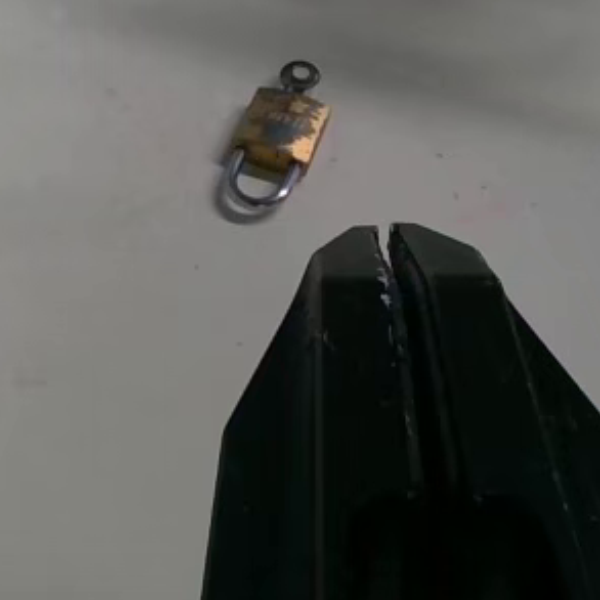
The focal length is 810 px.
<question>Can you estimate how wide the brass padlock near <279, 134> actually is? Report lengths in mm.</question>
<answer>around 23 mm</answer>
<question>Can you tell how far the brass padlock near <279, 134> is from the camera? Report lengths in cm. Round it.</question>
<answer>around 22 cm</answer>
